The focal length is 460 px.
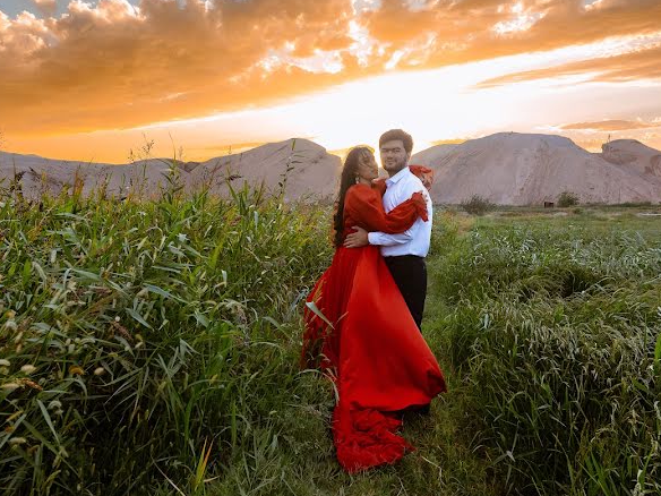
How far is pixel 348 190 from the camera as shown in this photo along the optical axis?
4315mm

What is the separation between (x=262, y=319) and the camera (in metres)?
3.83

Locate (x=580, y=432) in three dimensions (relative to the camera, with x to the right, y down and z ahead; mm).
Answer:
(1570, 1151, 2841)

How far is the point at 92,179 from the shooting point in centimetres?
509

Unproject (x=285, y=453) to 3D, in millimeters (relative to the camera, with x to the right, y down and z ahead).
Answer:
(-287, 1378, 3235)

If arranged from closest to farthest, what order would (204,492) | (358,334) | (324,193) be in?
(204,492)
(358,334)
(324,193)

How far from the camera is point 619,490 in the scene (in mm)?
2297

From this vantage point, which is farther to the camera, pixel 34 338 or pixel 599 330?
pixel 599 330

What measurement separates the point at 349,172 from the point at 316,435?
7.59ft

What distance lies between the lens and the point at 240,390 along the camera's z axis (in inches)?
123

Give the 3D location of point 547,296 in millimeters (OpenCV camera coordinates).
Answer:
(2688, 592, 5554)

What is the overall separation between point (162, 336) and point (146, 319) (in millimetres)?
134

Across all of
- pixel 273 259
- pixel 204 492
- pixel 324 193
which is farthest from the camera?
pixel 324 193

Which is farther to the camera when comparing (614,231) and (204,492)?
(614,231)

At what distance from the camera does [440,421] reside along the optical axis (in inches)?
154

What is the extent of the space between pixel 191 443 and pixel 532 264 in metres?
5.84

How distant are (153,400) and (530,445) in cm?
236

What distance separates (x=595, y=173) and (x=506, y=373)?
85.5 metres

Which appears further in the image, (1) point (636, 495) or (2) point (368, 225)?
(2) point (368, 225)

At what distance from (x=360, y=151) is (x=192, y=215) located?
1.71 m

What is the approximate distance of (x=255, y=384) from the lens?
3415mm

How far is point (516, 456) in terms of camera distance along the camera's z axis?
2925 millimetres

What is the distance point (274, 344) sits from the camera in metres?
3.31
